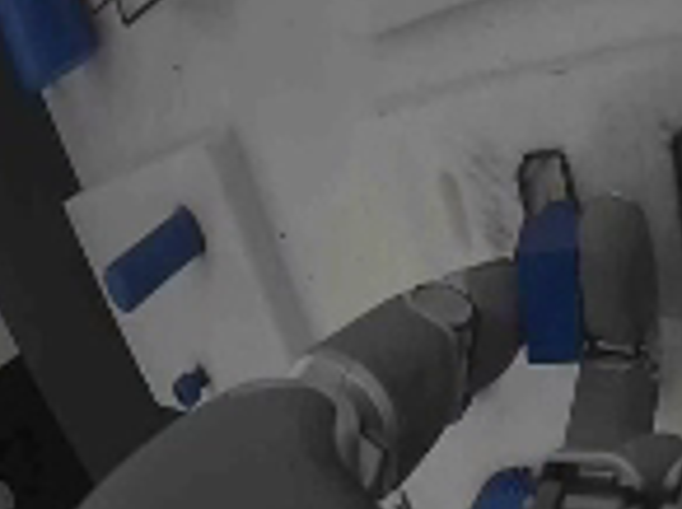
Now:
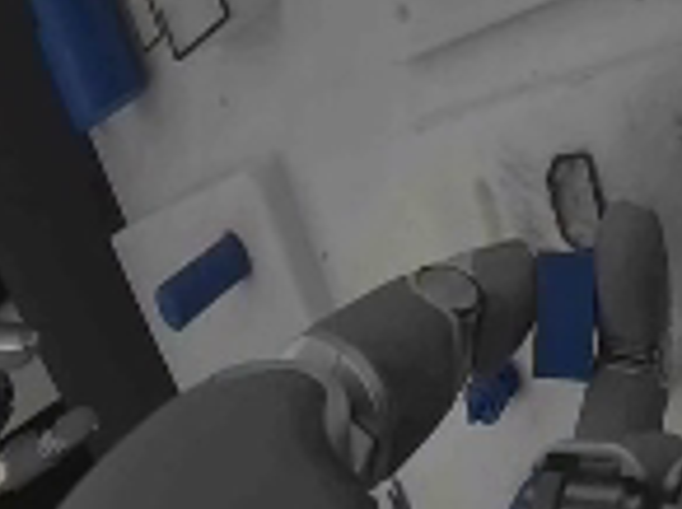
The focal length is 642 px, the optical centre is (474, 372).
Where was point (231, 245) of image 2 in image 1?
[184, 220]
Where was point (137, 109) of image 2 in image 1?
[89, 72]
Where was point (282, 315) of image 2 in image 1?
[240, 295]
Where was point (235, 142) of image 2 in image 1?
[189, 111]
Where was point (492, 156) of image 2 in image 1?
[459, 146]
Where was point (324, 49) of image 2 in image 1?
[281, 18]
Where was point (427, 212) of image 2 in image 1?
[388, 199]
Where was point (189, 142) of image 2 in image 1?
[141, 108]
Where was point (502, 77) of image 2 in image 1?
[471, 59]
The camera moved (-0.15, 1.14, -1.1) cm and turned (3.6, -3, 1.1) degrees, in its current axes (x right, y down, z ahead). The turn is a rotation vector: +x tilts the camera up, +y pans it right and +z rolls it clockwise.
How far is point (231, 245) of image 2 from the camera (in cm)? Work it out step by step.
Match in image 1: (184, 220)
Lens distortion: too large to triangulate
Depth by eye: about 24.2 cm
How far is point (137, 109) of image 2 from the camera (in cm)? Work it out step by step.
Match in image 1: (89, 72)
Lens distortion: too large to triangulate
Depth by eye: about 27.0 cm
